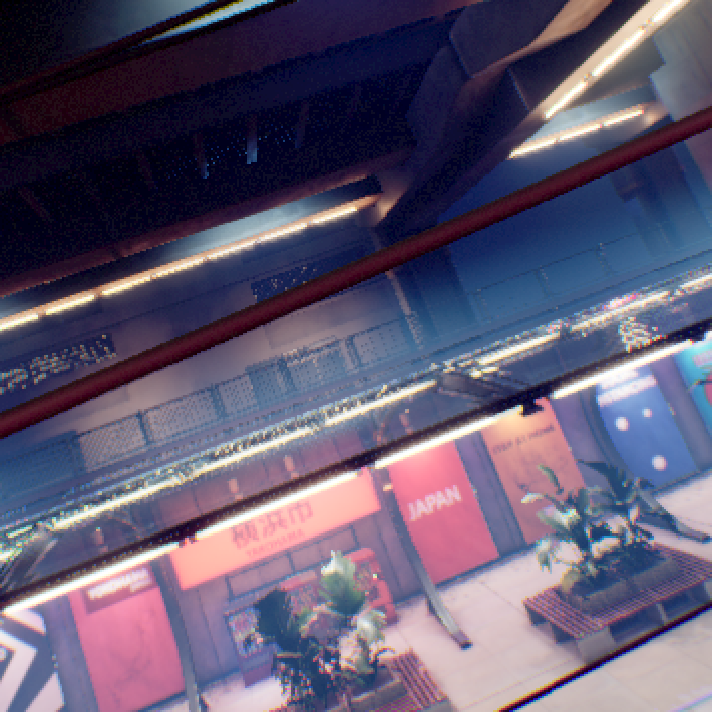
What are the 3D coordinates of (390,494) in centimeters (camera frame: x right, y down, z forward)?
(89, 401, 2077)

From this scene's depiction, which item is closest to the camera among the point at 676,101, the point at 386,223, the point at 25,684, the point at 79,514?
the point at 79,514

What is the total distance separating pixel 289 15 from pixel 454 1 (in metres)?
4.00

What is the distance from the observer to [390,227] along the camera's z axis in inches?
1286

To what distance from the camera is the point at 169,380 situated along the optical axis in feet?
135

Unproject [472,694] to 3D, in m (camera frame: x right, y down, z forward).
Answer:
(2.38, 7.22, 16.02)

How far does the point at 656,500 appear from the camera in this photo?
2358 cm

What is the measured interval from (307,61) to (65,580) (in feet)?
44.4

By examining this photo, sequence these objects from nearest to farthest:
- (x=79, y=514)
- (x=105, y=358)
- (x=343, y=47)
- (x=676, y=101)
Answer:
1. (x=79, y=514)
2. (x=343, y=47)
3. (x=676, y=101)
4. (x=105, y=358)

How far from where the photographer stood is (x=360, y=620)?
15403 mm

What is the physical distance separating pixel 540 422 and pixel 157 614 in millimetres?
13776

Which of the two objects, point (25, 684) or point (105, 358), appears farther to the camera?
point (105, 358)

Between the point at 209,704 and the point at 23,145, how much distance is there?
53.3 feet

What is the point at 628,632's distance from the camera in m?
16.5

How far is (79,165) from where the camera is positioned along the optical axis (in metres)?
16.8

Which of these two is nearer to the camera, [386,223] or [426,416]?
[426,416]

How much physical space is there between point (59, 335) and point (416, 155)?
27.9 metres

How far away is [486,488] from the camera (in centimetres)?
2293

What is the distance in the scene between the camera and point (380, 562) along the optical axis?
2212cm

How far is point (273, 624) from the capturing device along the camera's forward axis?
631 inches

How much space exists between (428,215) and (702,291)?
10.9m

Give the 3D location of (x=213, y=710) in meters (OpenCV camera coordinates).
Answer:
(-4.08, 9.59, 19.23)

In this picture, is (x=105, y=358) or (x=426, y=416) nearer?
(x=426, y=416)
